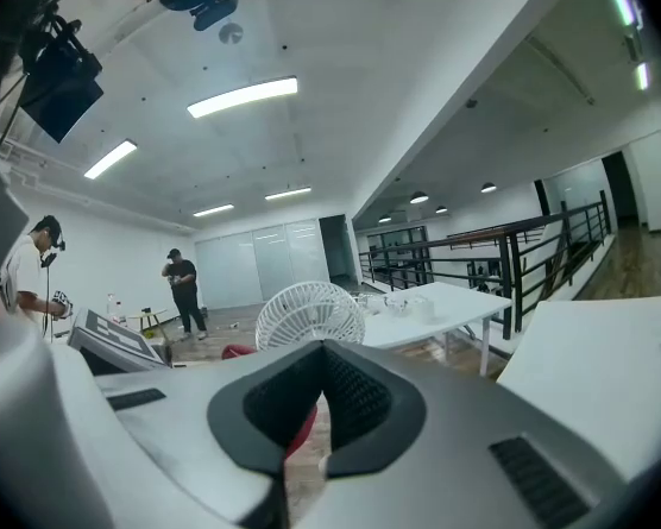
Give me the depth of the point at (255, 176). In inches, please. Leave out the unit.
165.4
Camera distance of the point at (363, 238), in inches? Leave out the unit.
223.8
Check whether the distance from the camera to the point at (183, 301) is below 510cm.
yes
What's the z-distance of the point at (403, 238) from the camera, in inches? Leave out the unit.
228.6
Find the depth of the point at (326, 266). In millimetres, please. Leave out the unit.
5282
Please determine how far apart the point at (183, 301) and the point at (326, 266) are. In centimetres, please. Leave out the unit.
369.2
